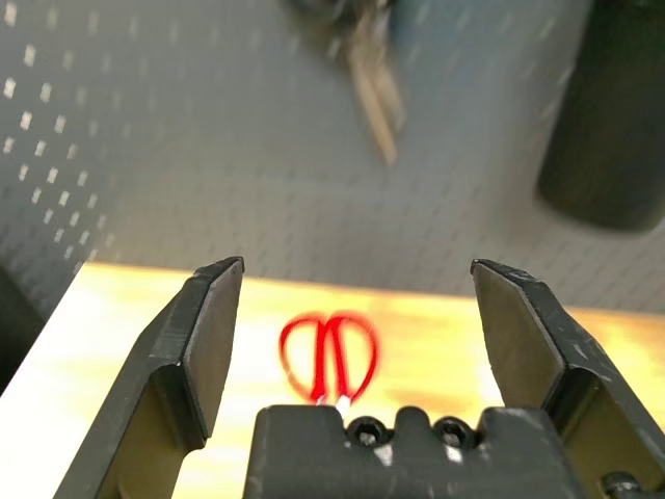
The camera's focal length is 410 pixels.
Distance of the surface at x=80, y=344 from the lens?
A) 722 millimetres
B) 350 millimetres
B) 350 millimetres
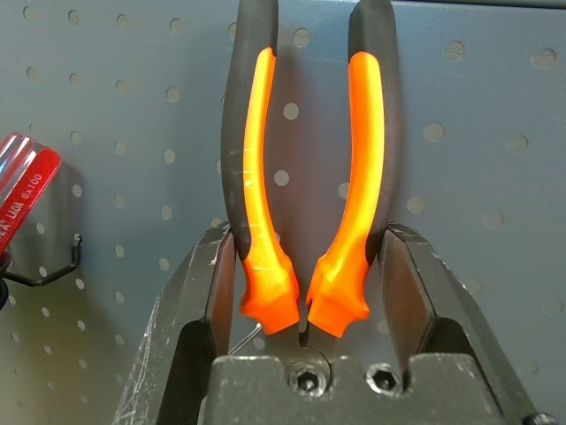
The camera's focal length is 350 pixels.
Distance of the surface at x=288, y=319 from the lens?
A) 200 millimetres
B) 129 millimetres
B) 129 millimetres
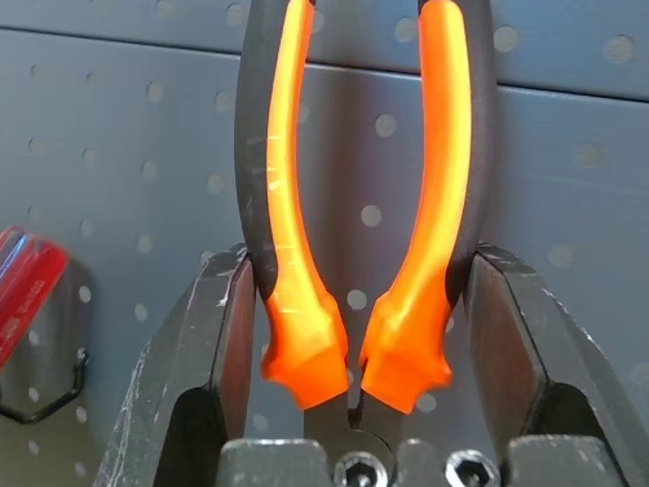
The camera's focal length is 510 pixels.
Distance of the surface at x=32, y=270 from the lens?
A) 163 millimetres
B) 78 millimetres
A) 163 millimetres
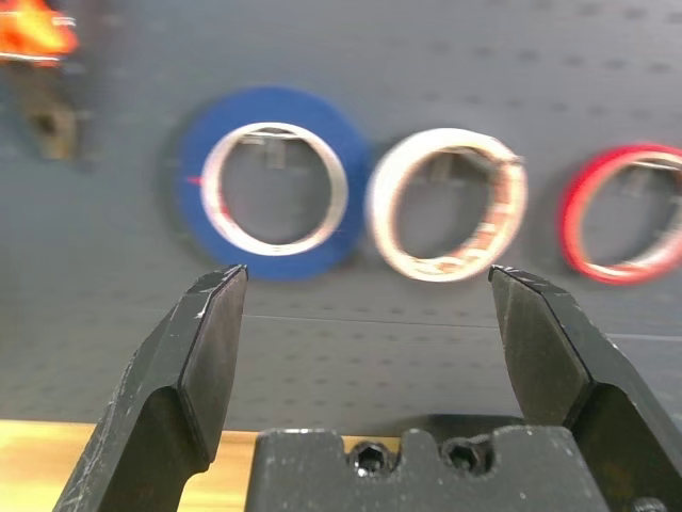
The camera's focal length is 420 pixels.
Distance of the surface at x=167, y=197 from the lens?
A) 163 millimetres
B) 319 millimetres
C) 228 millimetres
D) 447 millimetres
C) 228 millimetres
